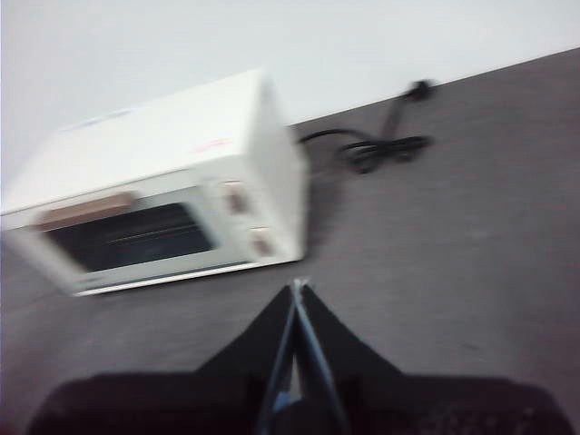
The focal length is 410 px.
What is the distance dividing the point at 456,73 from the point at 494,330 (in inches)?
20.43

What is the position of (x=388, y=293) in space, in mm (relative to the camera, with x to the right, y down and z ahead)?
(116, 90, 481)

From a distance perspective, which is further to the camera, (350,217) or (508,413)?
(350,217)

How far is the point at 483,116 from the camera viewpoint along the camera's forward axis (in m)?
0.65

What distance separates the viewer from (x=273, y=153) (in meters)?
0.51

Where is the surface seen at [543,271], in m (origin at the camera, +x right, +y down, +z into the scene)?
(0.271, 0.058, 0.435)

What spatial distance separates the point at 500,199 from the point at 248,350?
522mm

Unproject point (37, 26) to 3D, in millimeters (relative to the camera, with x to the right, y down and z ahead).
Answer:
(-460, -348, 752)

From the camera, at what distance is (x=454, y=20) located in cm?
68.8

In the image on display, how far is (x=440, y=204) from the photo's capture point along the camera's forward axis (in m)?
0.55

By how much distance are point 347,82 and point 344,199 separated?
27.8 cm

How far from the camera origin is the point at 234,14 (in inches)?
28.07

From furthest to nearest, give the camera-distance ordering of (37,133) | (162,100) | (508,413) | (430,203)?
(37,133), (162,100), (430,203), (508,413)

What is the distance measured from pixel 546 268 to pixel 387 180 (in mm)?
253

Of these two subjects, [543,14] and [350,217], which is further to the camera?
[543,14]

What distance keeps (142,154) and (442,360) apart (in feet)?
1.31

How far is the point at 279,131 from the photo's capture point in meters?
0.55

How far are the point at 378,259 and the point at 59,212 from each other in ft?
1.28

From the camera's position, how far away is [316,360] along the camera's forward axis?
8.8 cm

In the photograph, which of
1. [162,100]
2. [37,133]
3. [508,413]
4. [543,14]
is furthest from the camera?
[37,133]

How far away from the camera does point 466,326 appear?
42.1cm

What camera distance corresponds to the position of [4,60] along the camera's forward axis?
80.1 cm

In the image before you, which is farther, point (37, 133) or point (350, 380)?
point (37, 133)
